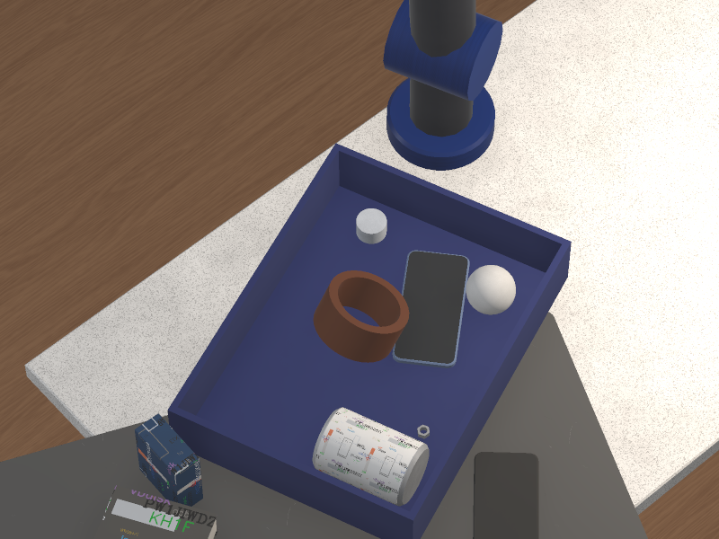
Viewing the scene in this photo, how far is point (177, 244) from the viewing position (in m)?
4.66

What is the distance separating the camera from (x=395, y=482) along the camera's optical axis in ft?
10.76

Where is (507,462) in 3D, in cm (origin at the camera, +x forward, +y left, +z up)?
(335.5, -16.3, -21.3)

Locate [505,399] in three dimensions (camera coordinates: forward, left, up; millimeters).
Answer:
(3408, -164, -146)

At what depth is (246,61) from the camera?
4844 mm

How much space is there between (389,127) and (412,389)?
344 mm

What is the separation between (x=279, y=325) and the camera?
3.46 m

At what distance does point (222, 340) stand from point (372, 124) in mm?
386

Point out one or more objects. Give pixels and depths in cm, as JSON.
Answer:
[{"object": "cap", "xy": [371, 225], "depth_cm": 350.6}, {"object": "ball", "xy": [491, 289], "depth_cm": 342.2}]

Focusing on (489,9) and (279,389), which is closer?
(279,389)

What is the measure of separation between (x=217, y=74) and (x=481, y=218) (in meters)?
1.43

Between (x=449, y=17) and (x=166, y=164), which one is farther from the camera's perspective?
(x=166, y=164)

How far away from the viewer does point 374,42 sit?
4863 mm

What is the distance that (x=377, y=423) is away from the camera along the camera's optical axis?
3.32m

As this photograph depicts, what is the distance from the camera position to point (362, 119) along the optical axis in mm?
4781

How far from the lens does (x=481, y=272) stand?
3.43 m

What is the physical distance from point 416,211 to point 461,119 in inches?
4.82

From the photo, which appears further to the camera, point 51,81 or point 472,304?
point 51,81
